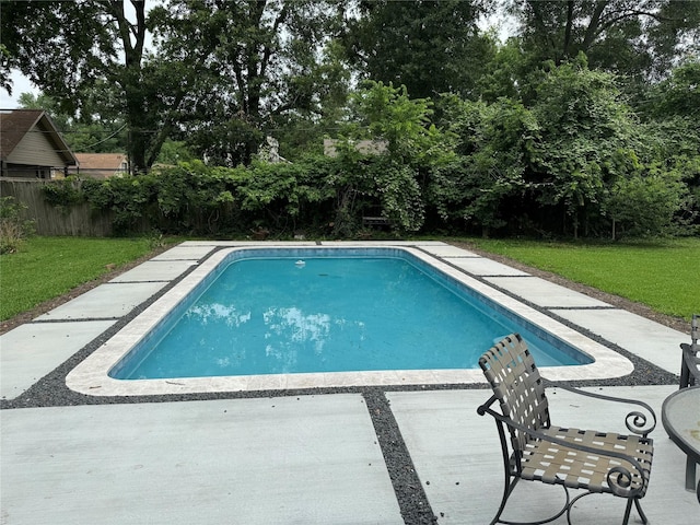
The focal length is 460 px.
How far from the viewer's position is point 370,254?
1119cm

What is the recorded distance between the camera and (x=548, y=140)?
11477 millimetres

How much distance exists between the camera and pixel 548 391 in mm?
3240

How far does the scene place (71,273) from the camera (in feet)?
24.5

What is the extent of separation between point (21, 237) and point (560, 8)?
68.2ft

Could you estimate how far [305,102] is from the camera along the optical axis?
18.7 metres

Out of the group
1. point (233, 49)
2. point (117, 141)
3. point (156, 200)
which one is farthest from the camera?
point (117, 141)

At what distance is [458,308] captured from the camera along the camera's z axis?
664 cm

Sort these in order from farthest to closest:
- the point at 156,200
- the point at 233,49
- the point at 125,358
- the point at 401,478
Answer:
the point at 233,49 > the point at 156,200 > the point at 125,358 > the point at 401,478

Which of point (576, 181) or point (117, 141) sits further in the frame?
point (117, 141)

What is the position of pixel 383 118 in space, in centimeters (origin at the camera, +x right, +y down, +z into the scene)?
(88, -381, 1227)

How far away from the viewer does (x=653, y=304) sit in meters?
5.74

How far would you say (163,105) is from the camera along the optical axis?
17531mm

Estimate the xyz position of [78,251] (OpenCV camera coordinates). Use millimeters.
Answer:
(-5925, -250, 10102)

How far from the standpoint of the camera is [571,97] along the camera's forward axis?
36.9 feet

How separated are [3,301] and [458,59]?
18493 millimetres

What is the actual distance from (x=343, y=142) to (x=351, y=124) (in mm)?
761

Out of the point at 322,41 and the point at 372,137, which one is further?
the point at 322,41

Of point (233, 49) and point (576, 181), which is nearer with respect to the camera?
point (576, 181)

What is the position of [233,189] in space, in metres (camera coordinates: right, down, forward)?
(-3.24, -2.02, 12.88)

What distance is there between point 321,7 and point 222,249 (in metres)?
12.6

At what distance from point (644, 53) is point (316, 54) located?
562 inches

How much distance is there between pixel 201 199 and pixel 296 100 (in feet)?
25.8
